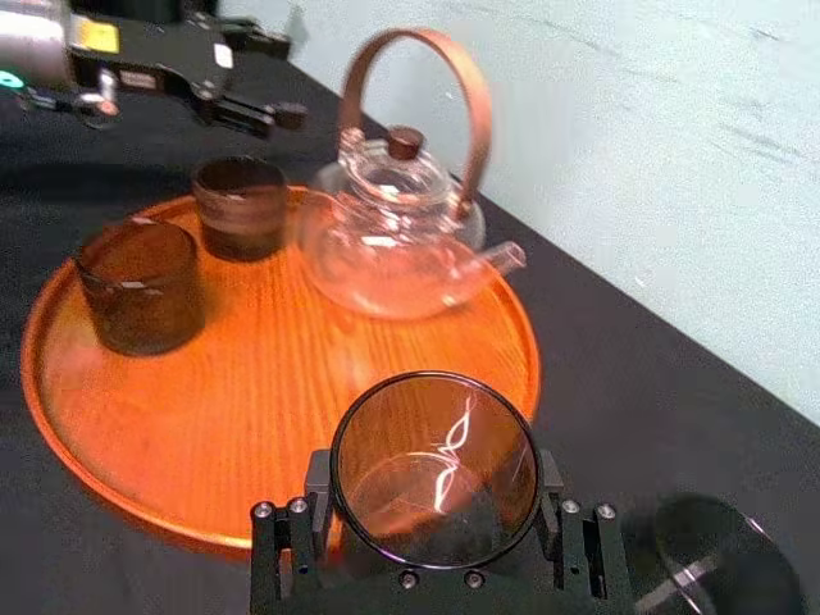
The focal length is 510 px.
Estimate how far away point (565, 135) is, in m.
0.48
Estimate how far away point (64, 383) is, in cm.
28.8
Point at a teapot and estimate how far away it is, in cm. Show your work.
Pixel: (391, 231)
Edge pixels: (366, 44), (426, 316)
Span in the image = √((426 - 366)² + (316 - 44)²) = 279 px
Physical span ≈ 18.7 cm
Distance from the camera = focal length · physical span / span in the image = 510 · 18.7 / 279 = 34.2 cm
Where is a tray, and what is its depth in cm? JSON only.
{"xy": [197, 432], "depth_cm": 28.1}
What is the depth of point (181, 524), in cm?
22.5
